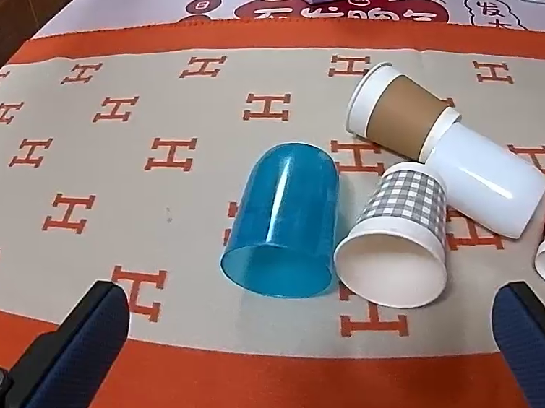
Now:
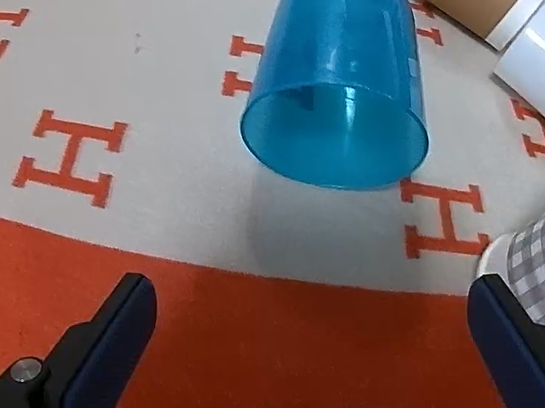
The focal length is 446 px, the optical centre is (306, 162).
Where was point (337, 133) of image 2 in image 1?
[287, 266]
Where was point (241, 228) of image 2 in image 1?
[234, 327]
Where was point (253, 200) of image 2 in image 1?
[240, 310]
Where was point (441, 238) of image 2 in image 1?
[368, 322]
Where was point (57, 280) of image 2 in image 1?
[130, 363]
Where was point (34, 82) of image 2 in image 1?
[106, 247]
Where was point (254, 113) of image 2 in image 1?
[232, 260]
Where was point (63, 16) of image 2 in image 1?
[118, 199]
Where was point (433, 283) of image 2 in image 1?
[359, 351]
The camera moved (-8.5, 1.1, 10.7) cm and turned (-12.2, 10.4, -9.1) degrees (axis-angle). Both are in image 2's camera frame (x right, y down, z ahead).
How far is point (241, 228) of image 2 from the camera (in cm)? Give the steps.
Match in image 1: (234, 327)
Lens distortion: too large to triangulate
Depth: about 17.5 cm
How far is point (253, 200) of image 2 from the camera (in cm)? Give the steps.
Match in image 1: (240, 310)
Lens distortion: too large to triangulate
Depth: about 18.3 cm
